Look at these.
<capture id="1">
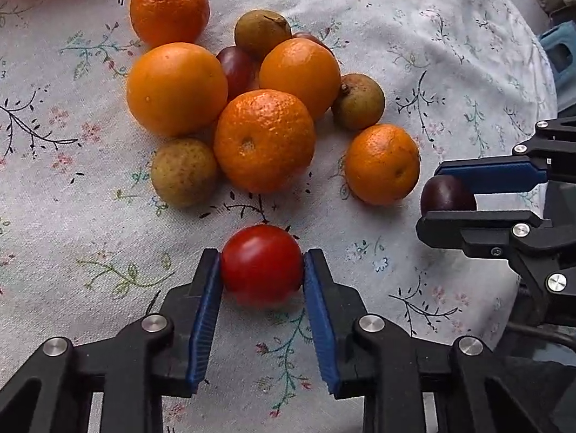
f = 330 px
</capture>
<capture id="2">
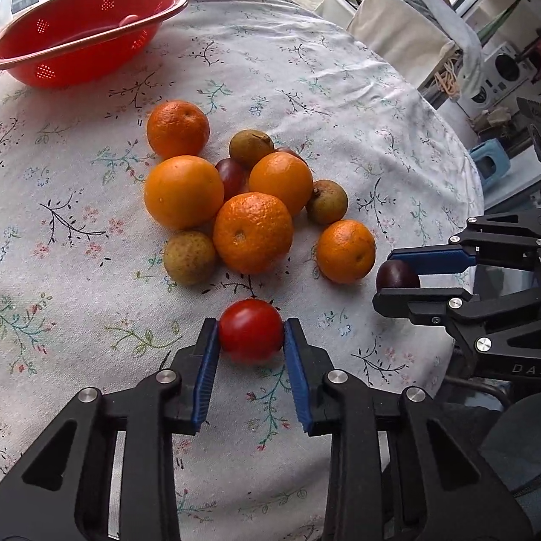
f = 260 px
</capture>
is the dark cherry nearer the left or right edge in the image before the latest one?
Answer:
right
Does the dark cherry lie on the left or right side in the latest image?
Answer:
right
